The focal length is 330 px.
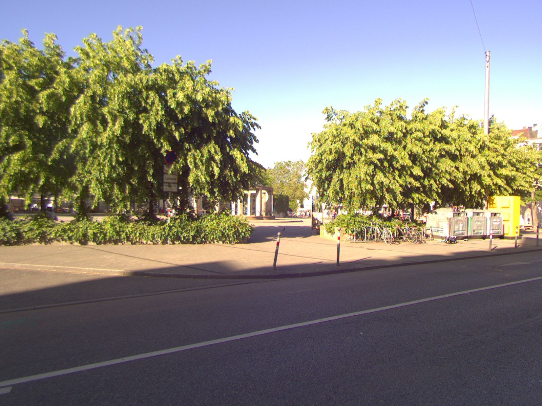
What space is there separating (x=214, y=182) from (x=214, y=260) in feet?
16.4

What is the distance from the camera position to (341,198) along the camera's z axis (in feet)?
54.4

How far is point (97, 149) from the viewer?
11866mm

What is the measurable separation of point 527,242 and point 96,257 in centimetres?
1843

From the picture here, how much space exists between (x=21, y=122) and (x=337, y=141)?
12.6 m

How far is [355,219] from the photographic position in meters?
15.9

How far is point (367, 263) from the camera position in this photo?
957 centimetres

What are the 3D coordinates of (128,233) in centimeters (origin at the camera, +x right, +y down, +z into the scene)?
(-555, 116, 1347)

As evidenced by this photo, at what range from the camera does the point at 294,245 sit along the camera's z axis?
13.2 meters

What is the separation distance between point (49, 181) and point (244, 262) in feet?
28.9

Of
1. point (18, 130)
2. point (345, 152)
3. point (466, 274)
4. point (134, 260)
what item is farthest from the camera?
point (345, 152)

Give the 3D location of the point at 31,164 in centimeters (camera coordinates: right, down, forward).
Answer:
(-809, -125, 1189)

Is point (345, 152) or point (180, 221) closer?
point (180, 221)

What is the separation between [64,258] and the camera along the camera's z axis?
9.61 m

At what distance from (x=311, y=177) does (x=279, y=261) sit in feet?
24.2

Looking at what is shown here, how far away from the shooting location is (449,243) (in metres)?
14.5

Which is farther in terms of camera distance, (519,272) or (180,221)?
(180,221)

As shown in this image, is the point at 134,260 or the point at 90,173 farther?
the point at 90,173

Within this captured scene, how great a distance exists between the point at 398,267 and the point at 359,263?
1.10 metres

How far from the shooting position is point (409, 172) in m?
16.6

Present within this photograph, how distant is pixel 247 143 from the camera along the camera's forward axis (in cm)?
1521

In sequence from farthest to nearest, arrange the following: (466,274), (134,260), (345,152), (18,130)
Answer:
(345,152) → (18,130) → (134,260) → (466,274)

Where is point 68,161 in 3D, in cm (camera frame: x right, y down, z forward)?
(-806, -158, 1391)
